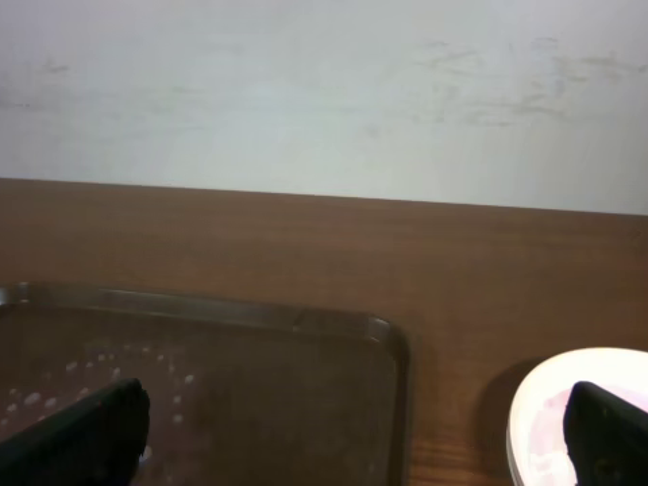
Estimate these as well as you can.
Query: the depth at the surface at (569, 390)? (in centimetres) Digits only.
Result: 29.1
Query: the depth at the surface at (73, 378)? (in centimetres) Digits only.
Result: 34.4
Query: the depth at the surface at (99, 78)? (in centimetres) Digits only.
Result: 64.1
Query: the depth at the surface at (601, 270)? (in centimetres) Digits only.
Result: 44.8
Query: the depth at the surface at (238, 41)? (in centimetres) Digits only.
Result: 57.4
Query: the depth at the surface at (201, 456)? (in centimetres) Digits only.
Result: 27.8
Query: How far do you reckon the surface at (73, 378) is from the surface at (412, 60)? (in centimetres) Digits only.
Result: 48.8
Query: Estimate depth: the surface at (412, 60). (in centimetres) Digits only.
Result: 53.9
